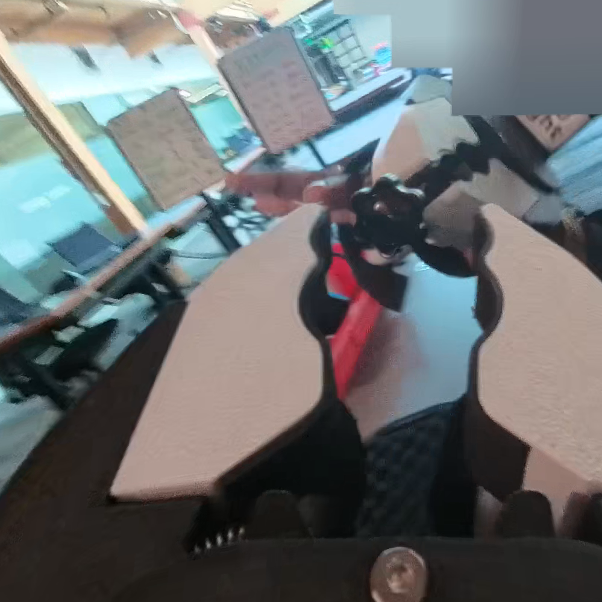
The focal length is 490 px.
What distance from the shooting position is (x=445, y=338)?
506 mm

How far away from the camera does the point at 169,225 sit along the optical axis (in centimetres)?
330.7

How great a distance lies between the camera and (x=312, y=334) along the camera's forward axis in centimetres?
8.7

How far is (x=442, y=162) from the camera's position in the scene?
0.502ft

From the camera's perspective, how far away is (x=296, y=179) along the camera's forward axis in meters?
0.232

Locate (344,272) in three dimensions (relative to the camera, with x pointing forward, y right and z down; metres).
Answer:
(0.635, 0.064, -0.042)

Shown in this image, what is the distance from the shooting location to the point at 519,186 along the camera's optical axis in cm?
19.0

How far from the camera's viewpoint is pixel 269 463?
7.0 cm

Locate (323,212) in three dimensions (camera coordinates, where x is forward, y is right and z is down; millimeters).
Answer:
(120, 7, -23)

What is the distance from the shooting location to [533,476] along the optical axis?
0.064 metres

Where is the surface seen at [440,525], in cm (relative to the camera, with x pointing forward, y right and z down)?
(31.1, 9.2, 13.9)

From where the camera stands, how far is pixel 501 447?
0.068 metres
